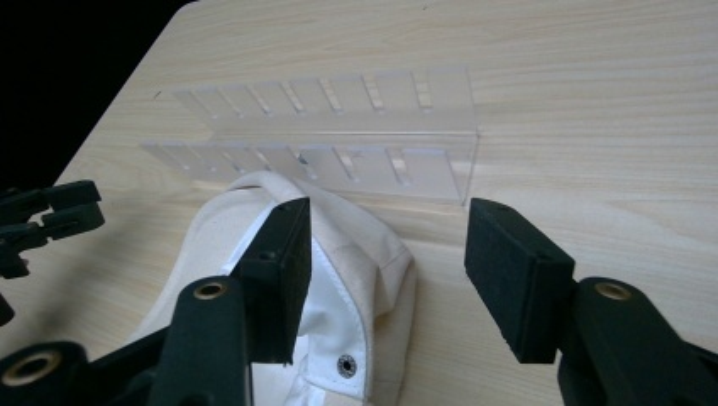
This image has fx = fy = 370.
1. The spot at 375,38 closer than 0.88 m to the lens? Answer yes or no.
Yes
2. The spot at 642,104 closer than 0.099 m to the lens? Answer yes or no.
No
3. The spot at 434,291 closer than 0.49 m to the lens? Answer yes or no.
Yes
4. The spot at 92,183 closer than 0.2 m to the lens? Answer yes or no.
No
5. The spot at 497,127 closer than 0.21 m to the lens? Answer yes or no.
No
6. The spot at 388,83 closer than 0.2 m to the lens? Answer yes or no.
No
